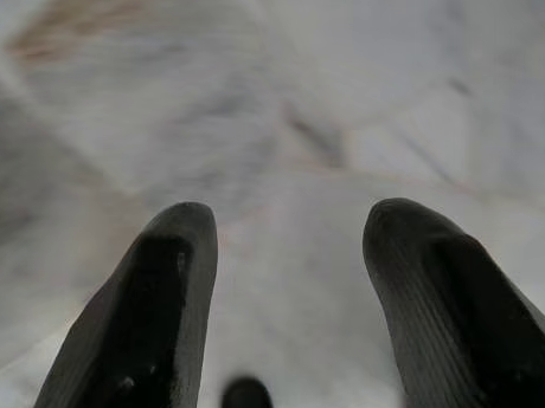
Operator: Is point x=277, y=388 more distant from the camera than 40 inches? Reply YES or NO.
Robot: NO
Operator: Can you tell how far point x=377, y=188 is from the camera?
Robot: 30.1 inches
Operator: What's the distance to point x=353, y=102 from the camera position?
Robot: 31.2 inches
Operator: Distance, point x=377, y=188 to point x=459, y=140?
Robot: 6.7 inches
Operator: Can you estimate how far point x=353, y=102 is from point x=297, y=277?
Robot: 12.0 inches
